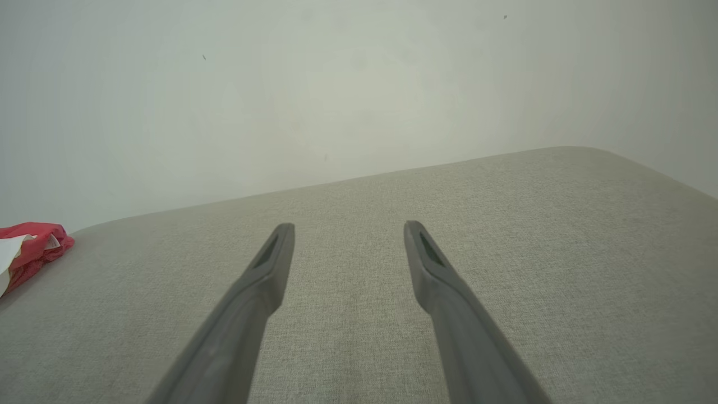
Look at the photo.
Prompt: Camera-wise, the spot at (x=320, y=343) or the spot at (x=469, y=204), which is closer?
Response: the spot at (x=320, y=343)

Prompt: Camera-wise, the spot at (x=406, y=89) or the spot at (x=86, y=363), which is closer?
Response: the spot at (x=86, y=363)

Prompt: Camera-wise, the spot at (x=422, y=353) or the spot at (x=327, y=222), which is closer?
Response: the spot at (x=422, y=353)

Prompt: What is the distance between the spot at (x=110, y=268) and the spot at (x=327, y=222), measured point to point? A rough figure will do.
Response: ~11 in

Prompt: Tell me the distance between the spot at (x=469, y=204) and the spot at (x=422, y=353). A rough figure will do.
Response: ~8 in

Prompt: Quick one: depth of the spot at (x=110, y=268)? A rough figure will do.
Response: ~14 in

